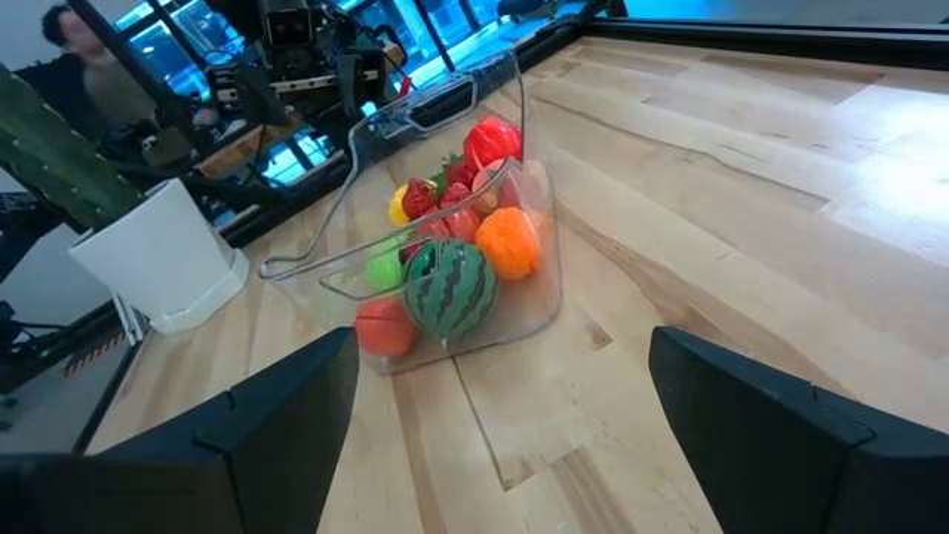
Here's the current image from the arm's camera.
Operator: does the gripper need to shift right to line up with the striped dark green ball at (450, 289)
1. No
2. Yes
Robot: 1. No
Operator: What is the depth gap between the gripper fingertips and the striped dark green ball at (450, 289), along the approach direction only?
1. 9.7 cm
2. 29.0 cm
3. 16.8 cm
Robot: 3. 16.8 cm
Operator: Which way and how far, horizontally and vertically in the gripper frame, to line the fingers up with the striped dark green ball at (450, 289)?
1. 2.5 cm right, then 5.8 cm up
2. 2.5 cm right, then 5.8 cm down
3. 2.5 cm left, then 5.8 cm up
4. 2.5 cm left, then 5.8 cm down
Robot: 4. 2.5 cm left, then 5.8 cm down
